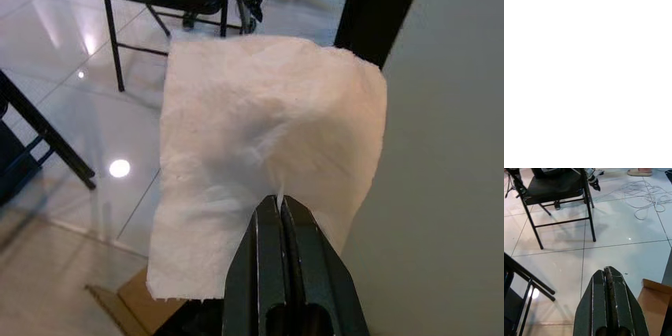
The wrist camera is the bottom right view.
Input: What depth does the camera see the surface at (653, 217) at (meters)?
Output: It's about 1.227 m away.
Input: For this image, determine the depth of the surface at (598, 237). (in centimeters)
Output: It's 121.5 cm away.
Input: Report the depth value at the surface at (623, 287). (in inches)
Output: Looks like 3.1 in.
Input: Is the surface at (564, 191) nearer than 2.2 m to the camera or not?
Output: Yes
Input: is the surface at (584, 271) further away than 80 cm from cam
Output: Yes
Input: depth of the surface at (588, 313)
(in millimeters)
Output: Looks like 70 mm.
